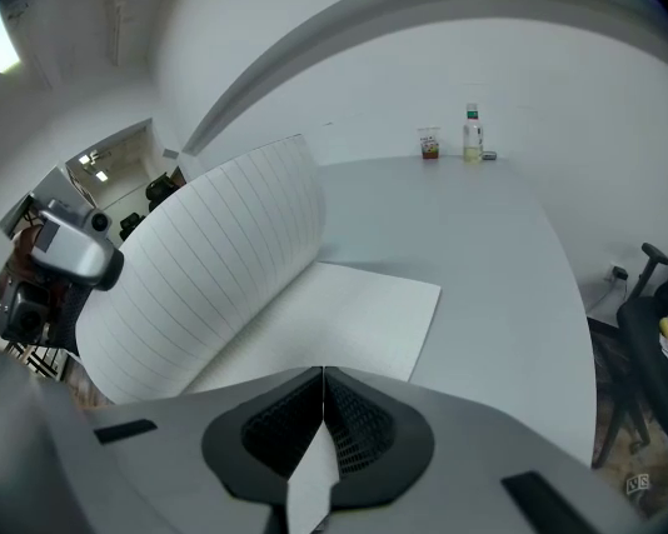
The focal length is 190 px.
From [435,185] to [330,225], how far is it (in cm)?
27.2

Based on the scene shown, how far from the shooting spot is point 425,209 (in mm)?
297

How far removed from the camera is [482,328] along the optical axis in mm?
120

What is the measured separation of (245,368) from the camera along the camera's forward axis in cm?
14.1

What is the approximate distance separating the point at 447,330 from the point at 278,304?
0.523 feet

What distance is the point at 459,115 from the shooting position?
22.15 inches

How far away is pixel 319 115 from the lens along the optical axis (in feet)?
2.965

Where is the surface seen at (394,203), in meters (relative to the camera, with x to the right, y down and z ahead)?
(0.116, -0.122, 0.347)

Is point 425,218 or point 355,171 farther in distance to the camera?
point 355,171

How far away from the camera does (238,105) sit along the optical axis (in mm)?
1137

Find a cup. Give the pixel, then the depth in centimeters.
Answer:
(429, 141), 62.5 centimeters

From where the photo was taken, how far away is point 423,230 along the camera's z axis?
0.246m

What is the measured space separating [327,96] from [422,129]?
1.814ft

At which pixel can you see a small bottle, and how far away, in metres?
[472,134], 0.492 metres

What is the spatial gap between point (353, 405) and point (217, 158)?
8.084 ft

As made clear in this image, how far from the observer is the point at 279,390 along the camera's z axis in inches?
2.83

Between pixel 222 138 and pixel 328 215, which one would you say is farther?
pixel 222 138

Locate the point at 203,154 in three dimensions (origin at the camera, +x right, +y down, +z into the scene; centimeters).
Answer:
(-158.6, -139.6, 185.1)
